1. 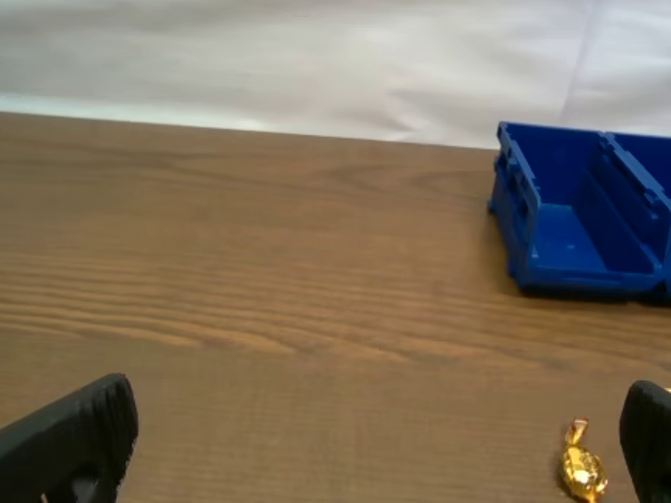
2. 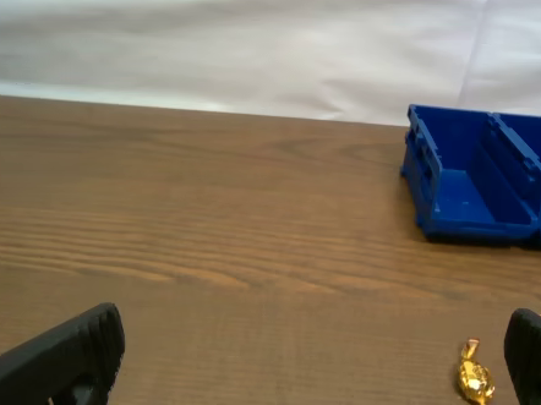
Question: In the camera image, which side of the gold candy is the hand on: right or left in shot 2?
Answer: left

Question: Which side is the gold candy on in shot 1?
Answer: right

